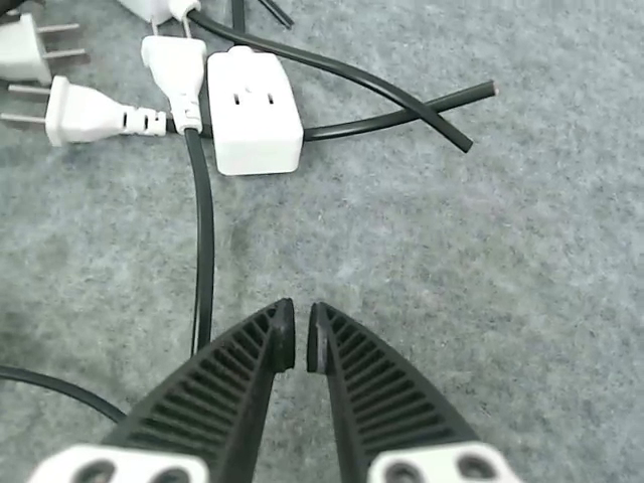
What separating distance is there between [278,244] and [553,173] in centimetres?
13.3

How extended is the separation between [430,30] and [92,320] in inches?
7.79

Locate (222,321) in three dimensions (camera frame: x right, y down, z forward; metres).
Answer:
(-0.038, 0.027, 0.157)

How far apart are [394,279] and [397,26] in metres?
0.129

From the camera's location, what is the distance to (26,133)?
16.6 cm

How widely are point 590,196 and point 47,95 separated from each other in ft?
0.751

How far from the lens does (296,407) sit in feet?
0.500

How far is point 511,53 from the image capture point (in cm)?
23.2

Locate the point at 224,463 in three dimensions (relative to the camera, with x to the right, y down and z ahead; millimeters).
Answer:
(-18, 37, 76)

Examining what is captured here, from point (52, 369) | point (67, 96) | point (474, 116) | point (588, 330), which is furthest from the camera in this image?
point (474, 116)

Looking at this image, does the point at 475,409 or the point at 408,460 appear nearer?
the point at 408,460

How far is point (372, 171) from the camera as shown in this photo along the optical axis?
0.625 feet

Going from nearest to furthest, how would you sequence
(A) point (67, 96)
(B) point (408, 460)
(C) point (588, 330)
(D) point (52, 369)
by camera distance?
1. (B) point (408, 460)
2. (D) point (52, 369)
3. (A) point (67, 96)
4. (C) point (588, 330)

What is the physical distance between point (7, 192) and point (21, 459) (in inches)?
3.44

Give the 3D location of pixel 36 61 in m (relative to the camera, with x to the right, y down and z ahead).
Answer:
(-0.105, -0.064, 0.161)

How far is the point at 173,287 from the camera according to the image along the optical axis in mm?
157

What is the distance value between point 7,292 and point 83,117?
0.209 ft

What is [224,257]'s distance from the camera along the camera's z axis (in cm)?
16.5

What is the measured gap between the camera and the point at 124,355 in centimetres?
14.7

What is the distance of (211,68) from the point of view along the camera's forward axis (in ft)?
0.555

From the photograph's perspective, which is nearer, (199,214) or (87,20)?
(199,214)

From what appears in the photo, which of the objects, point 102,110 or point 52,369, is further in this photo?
point 102,110

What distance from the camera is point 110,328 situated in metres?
0.149
